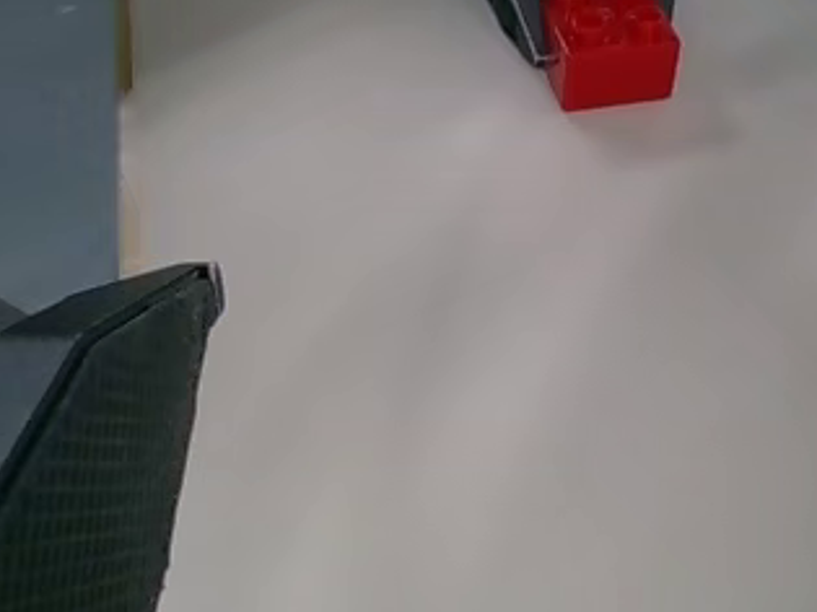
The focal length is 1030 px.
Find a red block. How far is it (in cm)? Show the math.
Position in the image: (610, 37)
Opposite edges: (553, 47), (674, 35)
Apparent span = sqrt((674 - 553)^2 + (47 - 35)^2) = 122 px
Actual span ≈ 3.3 cm
Distance from the camera = focal length * actual span / apparent span = 1030 * 3.3 / 122 = 27.9 cm
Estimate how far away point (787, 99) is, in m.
0.279
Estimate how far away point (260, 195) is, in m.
0.249
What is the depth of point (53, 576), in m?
0.066
